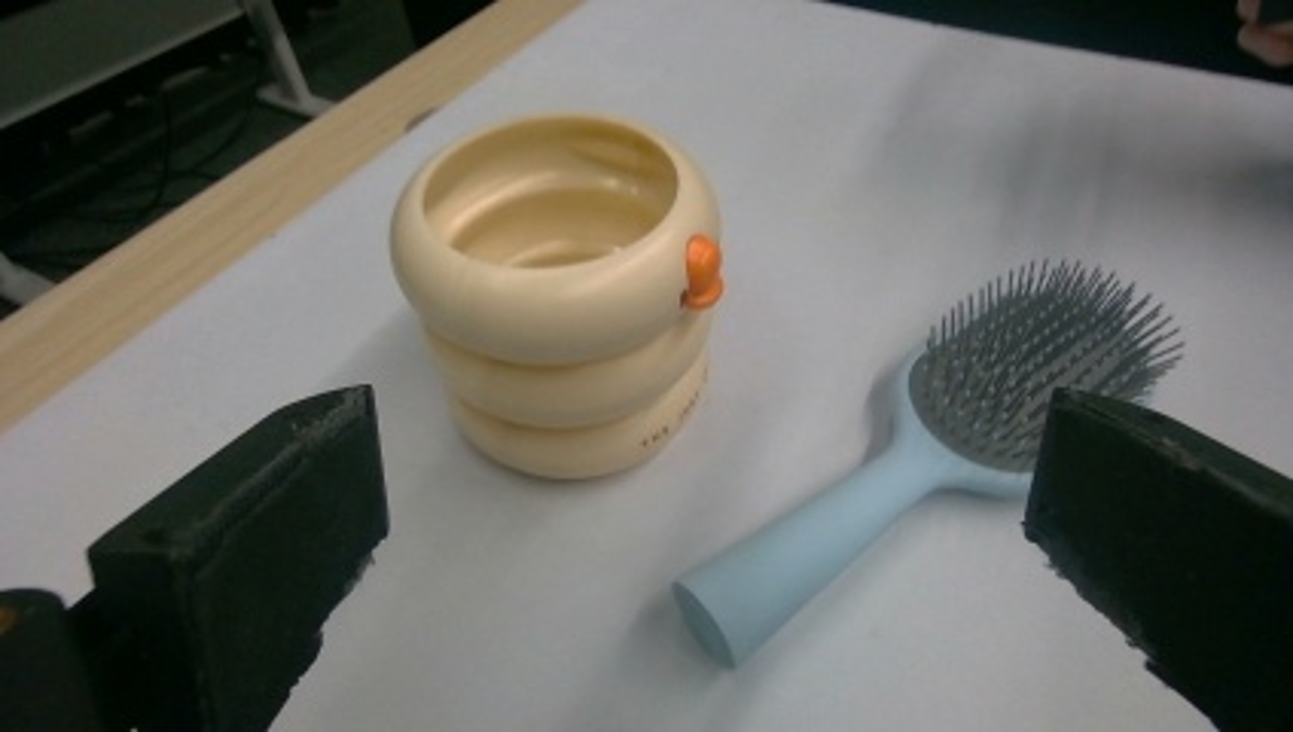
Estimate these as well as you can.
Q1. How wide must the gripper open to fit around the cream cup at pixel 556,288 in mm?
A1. 95

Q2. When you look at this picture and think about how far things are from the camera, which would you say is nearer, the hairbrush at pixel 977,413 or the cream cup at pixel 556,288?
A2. cream cup

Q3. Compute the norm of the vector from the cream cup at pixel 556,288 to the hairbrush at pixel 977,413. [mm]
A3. 157

